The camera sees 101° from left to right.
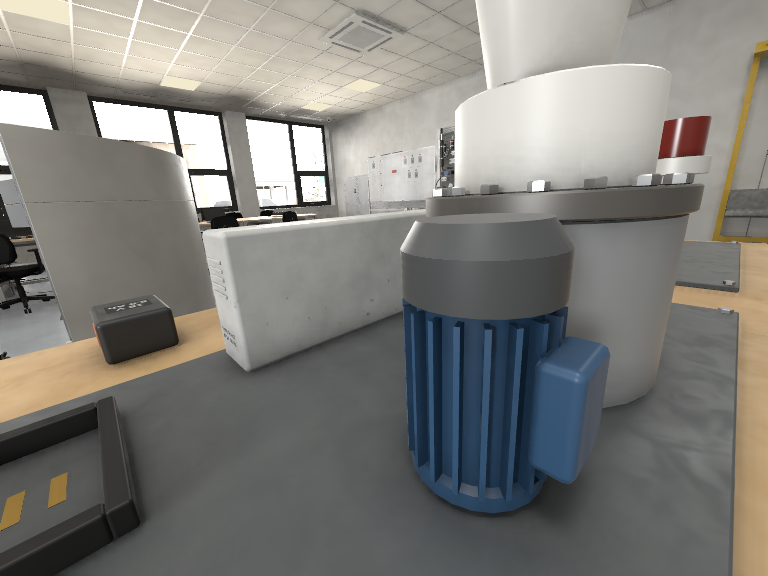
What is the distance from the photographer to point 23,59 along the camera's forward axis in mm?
4805

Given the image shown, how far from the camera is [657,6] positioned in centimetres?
428.5

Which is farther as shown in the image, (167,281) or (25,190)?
(167,281)

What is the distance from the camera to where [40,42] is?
436.3 cm

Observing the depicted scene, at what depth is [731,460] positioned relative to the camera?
20.3 centimetres

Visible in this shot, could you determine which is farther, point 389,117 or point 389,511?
point 389,117

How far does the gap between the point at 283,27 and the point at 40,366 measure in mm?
5440

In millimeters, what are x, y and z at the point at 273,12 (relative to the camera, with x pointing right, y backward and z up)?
(-1386, -3972, 3455)

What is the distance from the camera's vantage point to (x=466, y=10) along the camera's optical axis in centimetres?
415.9

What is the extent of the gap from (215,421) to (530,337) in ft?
0.841

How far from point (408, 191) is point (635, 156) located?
7.129 meters

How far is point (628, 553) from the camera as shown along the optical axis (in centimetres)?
15.5

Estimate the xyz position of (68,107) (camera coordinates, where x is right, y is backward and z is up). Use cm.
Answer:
(-605.6, -608.0, 346.5)

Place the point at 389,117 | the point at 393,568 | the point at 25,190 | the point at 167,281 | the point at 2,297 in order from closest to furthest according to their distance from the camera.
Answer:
the point at 393,568, the point at 25,190, the point at 167,281, the point at 2,297, the point at 389,117

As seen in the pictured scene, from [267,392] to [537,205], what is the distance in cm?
28.1

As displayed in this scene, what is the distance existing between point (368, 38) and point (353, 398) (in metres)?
5.781

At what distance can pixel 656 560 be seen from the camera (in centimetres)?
15.1

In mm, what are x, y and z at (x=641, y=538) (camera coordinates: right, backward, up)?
(131, -161, -127)

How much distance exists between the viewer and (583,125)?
222 millimetres

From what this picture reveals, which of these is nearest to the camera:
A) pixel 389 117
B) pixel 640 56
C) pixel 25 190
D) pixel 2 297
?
pixel 25 190

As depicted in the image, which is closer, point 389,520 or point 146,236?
point 389,520

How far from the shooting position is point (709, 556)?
0.497ft

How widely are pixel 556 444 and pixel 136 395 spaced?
363 mm
